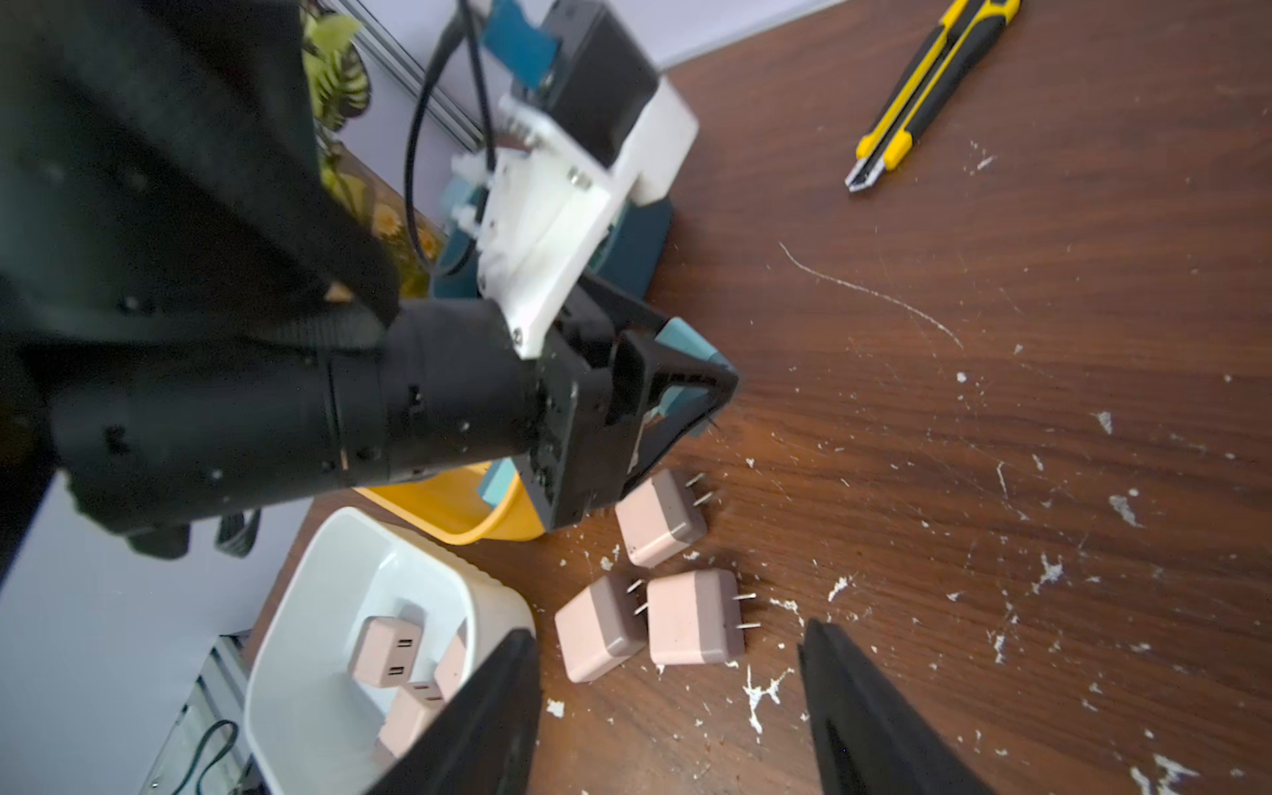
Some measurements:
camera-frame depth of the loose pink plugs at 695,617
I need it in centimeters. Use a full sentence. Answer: The camera sees the loose pink plugs at 695,617 at a depth of 23.6 centimeters.
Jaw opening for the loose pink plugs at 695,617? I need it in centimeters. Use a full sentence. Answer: The span of the loose pink plugs at 695,617 from edge to edge is 5.0 centimeters.
